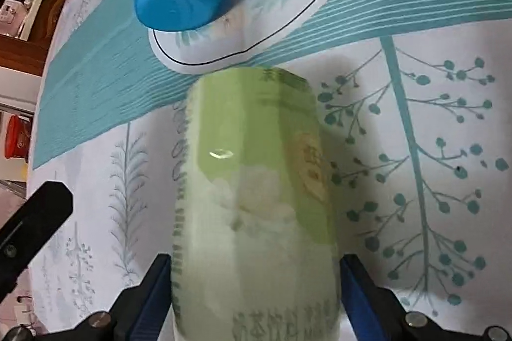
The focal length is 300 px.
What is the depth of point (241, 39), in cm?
17.6
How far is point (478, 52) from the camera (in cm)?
9.7
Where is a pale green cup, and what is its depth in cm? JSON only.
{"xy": [255, 229], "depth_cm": 8.9}
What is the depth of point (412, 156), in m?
0.114
